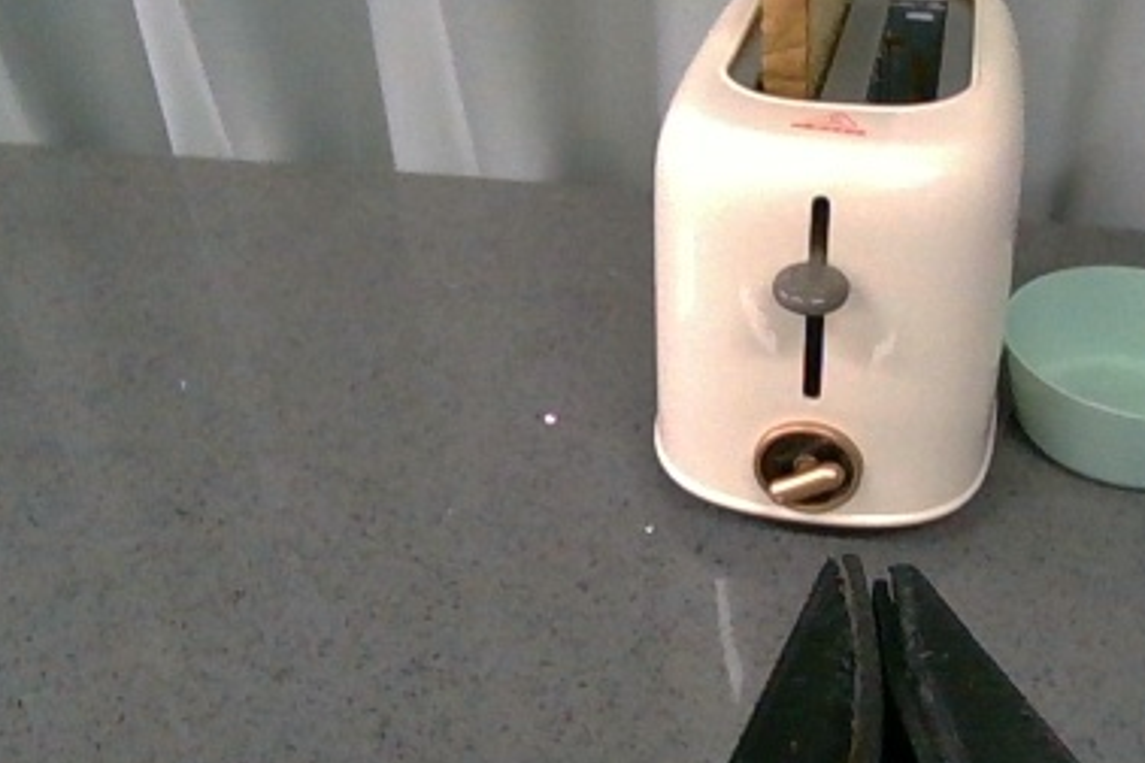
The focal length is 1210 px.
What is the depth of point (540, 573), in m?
0.45
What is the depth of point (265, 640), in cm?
42.0
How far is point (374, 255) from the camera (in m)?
0.66
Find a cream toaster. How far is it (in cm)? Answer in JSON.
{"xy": [831, 228], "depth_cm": 38.7}
